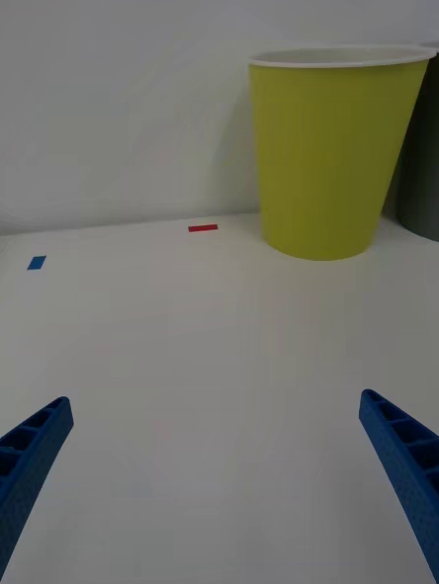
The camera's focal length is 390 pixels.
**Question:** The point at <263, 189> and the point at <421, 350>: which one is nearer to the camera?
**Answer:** the point at <421, 350>

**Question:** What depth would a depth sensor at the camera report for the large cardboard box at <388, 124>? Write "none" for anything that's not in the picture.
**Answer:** none

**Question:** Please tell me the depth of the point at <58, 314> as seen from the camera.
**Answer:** 0.442 m

